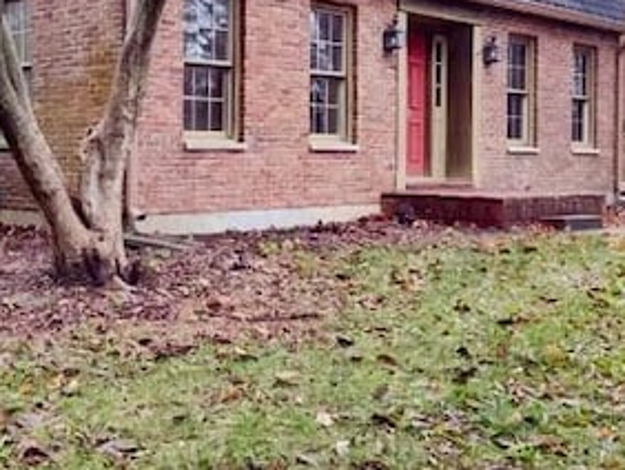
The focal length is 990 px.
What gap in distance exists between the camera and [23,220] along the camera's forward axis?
1047 cm

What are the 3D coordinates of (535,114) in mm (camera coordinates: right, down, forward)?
(3300, -1836, 15595)

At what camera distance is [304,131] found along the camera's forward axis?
38.3ft

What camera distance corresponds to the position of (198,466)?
4080 mm

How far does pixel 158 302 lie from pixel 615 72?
12.4m

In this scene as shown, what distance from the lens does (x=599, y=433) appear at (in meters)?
4.56

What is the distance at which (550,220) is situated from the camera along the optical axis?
1272cm

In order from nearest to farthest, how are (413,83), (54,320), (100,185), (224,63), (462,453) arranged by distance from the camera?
(462,453)
(54,320)
(100,185)
(224,63)
(413,83)

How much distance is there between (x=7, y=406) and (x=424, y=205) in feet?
27.8

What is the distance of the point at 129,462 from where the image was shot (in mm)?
4125

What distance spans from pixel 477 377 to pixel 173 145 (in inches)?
222

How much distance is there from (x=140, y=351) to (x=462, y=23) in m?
9.48

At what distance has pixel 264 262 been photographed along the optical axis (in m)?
8.65

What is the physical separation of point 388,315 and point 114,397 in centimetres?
236

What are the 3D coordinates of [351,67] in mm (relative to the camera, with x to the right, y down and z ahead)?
(458, -2044, 12248)

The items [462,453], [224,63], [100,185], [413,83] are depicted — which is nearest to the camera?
[462,453]

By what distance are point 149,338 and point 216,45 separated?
5.36 m

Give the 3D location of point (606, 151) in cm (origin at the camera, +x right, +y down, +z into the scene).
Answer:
(475, -139, 1723)

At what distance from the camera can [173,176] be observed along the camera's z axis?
10212 mm

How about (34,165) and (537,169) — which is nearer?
(34,165)

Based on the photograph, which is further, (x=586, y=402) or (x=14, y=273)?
(x=14, y=273)

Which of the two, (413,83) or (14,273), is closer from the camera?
(14,273)

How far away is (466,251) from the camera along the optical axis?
31.7 ft
